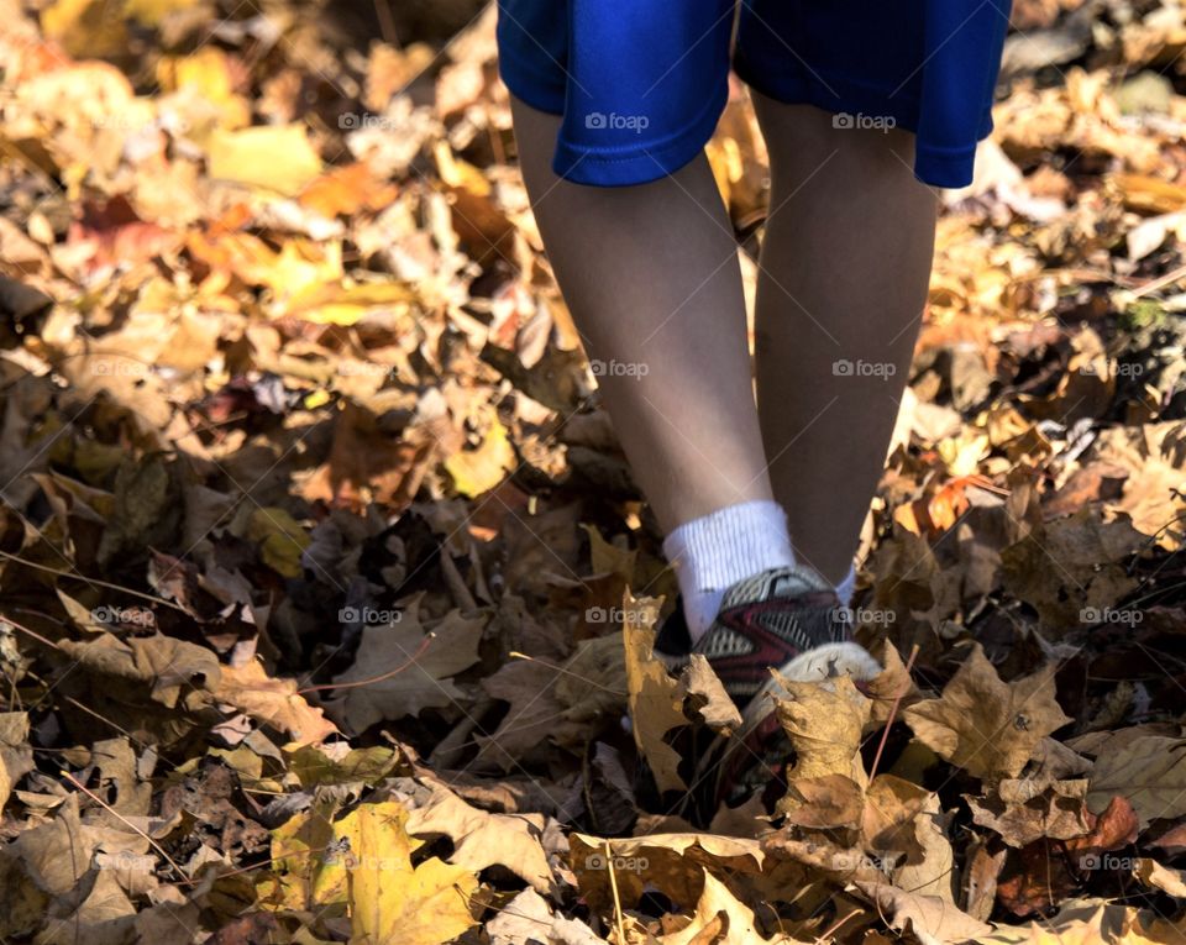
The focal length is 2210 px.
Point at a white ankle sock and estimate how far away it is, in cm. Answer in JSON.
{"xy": [725, 555], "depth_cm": 124.5}
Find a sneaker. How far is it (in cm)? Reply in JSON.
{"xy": [746, 662], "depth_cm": 122.1}
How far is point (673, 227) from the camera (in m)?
1.250
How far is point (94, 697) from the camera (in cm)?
136.4
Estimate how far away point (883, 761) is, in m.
1.253
